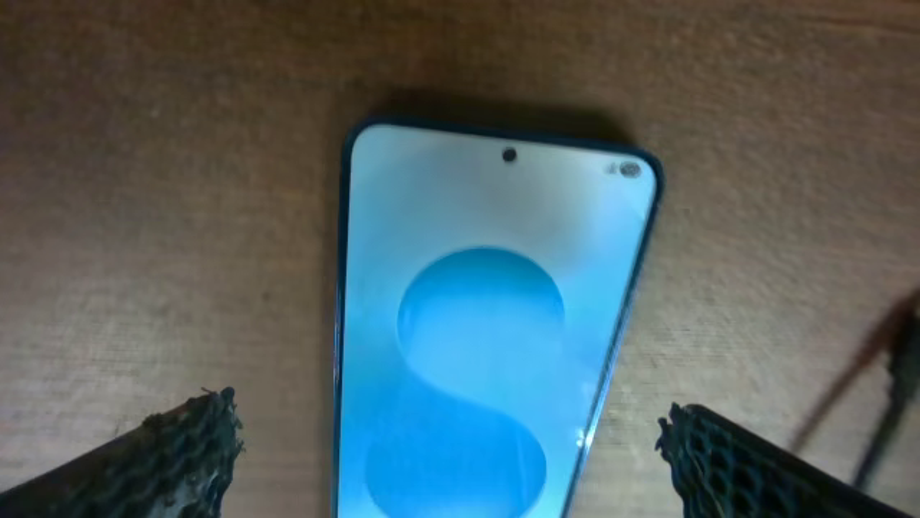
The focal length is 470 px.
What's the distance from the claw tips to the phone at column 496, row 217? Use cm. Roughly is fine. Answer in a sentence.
Measured at the fingertips, my distance to the phone is 5cm.
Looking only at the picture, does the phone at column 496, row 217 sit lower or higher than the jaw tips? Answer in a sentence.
In the picture, the phone at column 496, row 217 appears higher than the jaw tips.
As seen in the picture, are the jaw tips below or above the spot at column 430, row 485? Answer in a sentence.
The jaw tips appear above the spot at column 430, row 485 in the picture.
